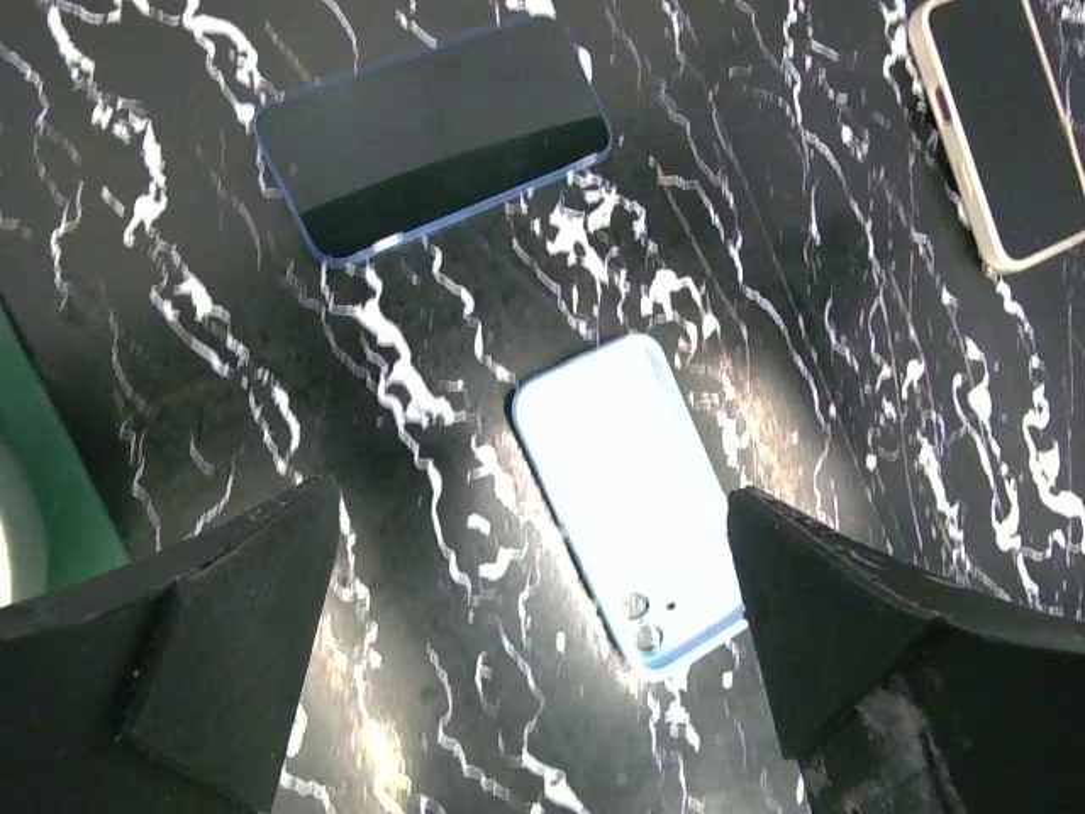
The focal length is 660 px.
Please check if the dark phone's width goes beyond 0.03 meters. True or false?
True.
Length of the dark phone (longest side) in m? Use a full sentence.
In the real world, the longest dimension of the dark phone is about 0.145 meters.
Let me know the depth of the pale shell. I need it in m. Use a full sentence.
The pale shell appears at a camera distance of 0.312 meters.
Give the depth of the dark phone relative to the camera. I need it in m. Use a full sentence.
Measured from the camera, the dark phone is 0.286 meters away.
